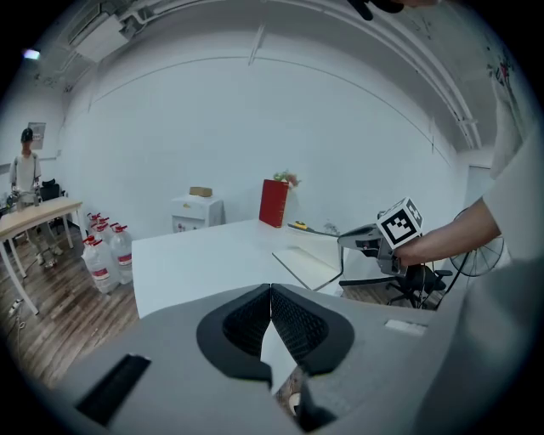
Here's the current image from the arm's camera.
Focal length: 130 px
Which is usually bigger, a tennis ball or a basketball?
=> A basketball is usually bigger than a tennis ball.
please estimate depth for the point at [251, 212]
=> 42.1 inches
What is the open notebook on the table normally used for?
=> Writing notes
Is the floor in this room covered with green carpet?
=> No, the floor looks like brown wood planks.
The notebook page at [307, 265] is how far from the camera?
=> 17.0 inches
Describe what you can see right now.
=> I see a white table with an open notebook and a red upright object on it, a person's arm holding a device with a black-and-white marker cube, white jugs with red caps on a wooden floor, and a mannequin-like figure by a wooden table at the left.
